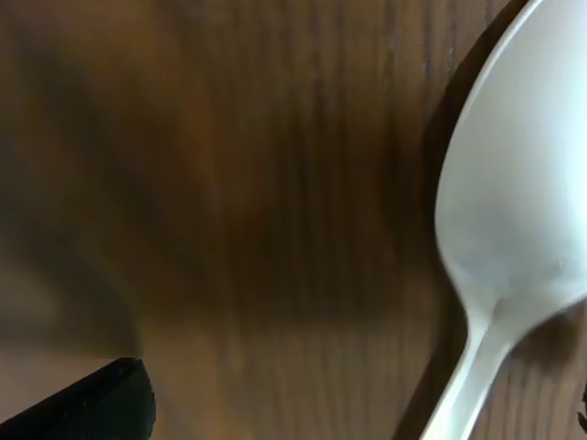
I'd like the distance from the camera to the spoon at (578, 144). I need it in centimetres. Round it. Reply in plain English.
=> The estimated depth of the spoon at (578, 144) from the camera is 7 centimetres.
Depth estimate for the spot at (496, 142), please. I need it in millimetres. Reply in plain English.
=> The camera sees the spot at (496, 142) at a depth of 73 millimetres.
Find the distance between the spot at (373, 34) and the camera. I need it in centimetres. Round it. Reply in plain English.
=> Looking through the camera, the spot at (373, 34) is about 7 centimetres away.
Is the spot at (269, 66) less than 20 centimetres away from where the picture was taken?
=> yes
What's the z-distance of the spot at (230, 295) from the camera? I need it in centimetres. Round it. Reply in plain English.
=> Looking through the camera, the spot at (230, 295) is about 10 centimetres away.
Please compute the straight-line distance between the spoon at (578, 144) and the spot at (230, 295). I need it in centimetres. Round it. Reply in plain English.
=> As the crow flies, the spoon at (578, 144) to the spot at (230, 295) is 7 centimetres.
